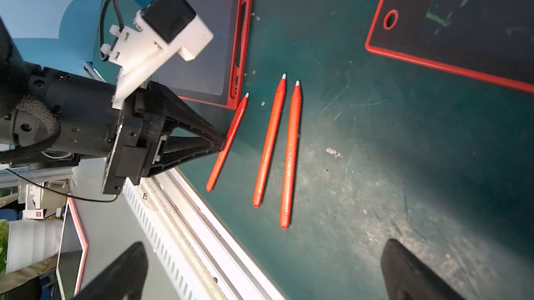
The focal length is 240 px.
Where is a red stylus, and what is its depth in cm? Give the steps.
Pixel: (295, 110)
Edge pixels: (284, 228), (298, 81)
Size in the image = sqrt((298 - 284)^2 + (228 - 81)^2) = 148 px
Physical size: about 11.8 cm
Distance = focal length * physical size / size in the image = 240 * 11.8 / 148 = 19.1 cm
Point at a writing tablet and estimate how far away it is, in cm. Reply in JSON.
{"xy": [488, 10], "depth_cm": 12.7}
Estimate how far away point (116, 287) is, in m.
0.079
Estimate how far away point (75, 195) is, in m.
0.661
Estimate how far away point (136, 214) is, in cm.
40.3
